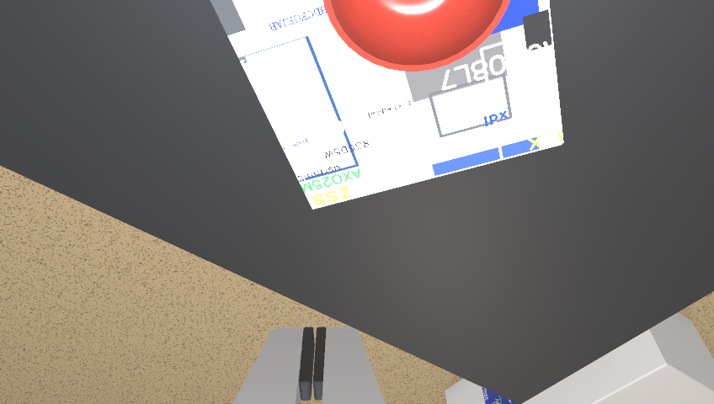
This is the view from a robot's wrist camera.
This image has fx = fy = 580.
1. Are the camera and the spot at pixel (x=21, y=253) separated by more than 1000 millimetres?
yes
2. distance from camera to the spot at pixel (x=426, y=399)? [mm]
2102
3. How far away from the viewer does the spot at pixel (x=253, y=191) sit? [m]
0.35
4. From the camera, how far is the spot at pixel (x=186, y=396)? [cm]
205
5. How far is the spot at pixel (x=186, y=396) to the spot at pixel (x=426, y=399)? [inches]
34
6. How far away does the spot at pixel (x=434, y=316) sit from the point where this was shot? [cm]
44
